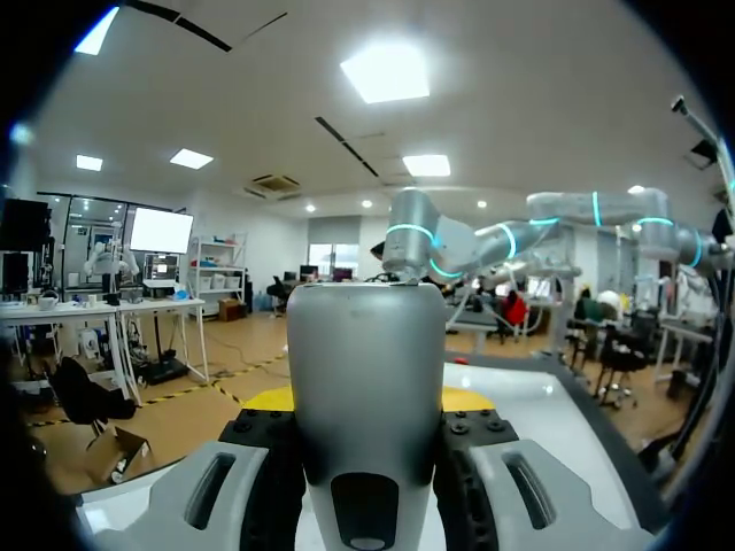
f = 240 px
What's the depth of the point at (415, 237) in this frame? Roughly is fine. 19 in
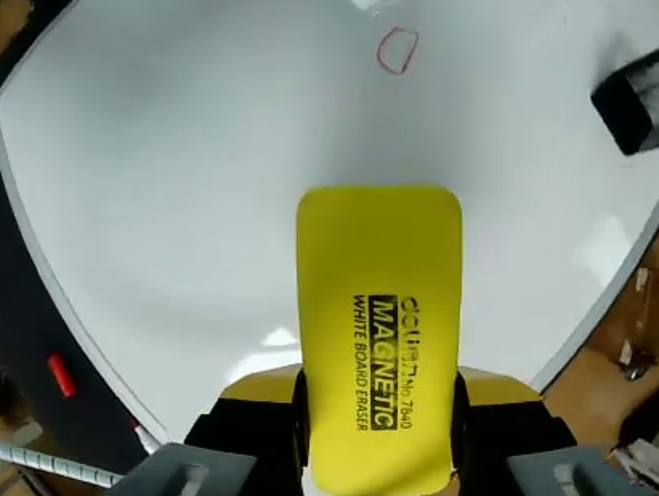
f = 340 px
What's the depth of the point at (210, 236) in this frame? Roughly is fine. 9 in
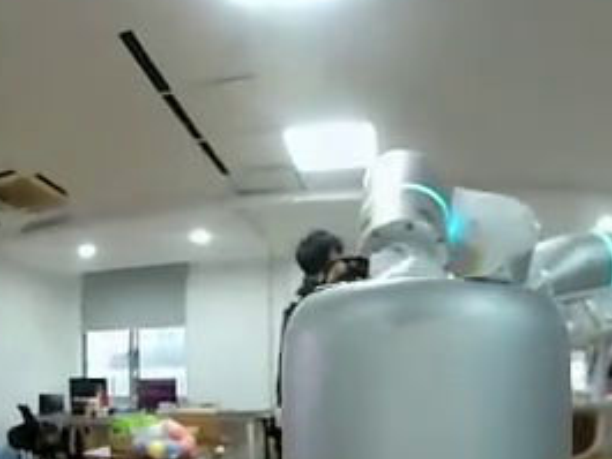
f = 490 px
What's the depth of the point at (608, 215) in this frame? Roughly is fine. 160 in
